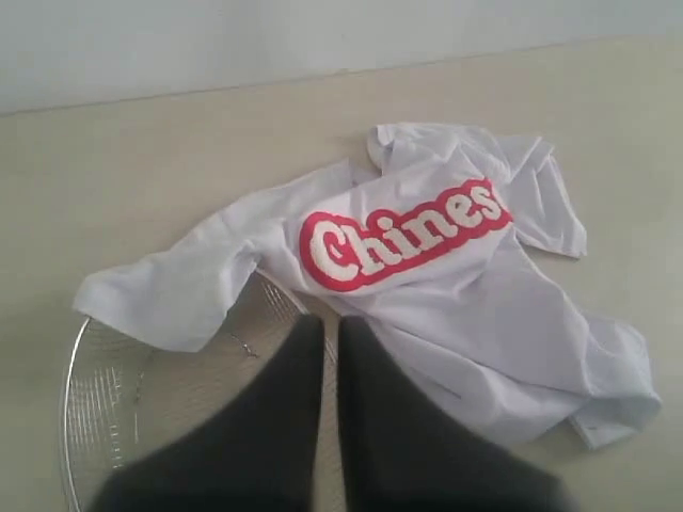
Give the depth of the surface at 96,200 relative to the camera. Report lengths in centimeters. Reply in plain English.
It's roughly 57.2 cm from the lens.
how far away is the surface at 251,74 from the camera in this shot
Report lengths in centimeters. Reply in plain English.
Close to 68.1 cm.
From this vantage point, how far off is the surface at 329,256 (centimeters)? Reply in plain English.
Roughly 51.0 cm from the viewpoint.
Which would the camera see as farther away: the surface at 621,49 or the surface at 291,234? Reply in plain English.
the surface at 621,49
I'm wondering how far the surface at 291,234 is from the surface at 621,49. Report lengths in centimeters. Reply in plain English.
Just about 75.1 cm.
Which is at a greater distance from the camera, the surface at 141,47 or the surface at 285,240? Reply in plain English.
It would be the surface at 141,47.
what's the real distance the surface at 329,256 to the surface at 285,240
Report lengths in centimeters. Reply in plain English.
Around 4.5 cm, point to point.
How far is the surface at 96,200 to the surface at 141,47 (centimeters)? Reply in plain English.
Approximately 18.0 cm.
